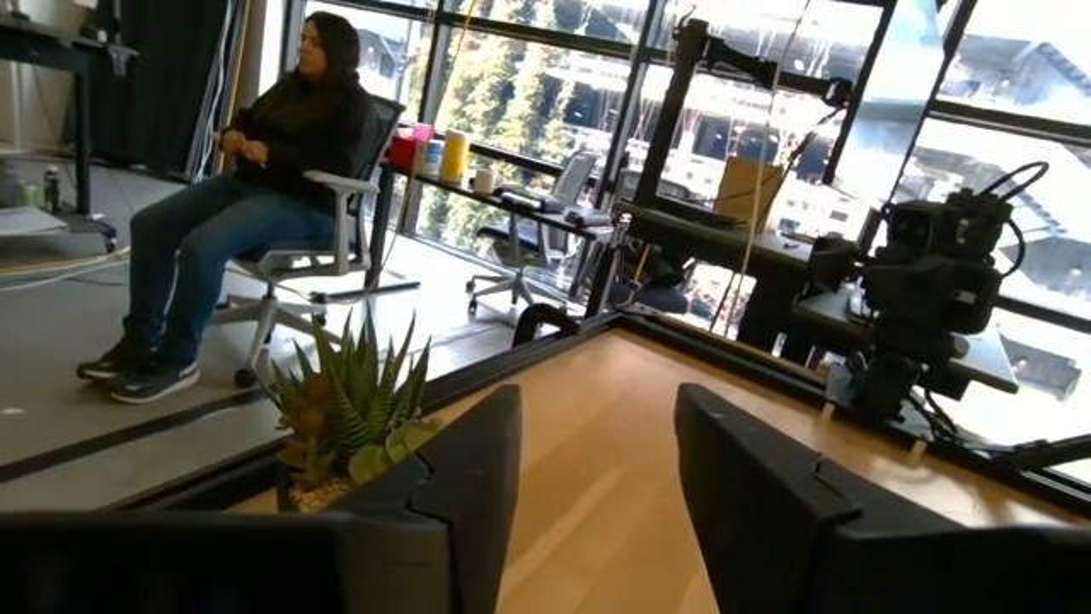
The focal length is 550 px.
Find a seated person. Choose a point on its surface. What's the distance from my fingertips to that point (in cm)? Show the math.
Where the fingertips would meet: at (601, 408), depth ≈ 11.0 cm
Seated person: at (256, 188), depth ≈ 194.8 cm
Ahead = object depth - fingertip depth = 194.8 - 11.0 = 183.8 cm
Right of the fingertips ≈ -105.5 cm
Down from the fingertips ≈ -45.7 cm
Straight-line distance = √(ahead² + right² + down²) = √(183.8² + (-105.5)² + (-45.7)²) = 216.8 cm
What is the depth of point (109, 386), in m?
1.743
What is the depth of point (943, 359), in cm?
63.2
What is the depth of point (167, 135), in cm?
389.1
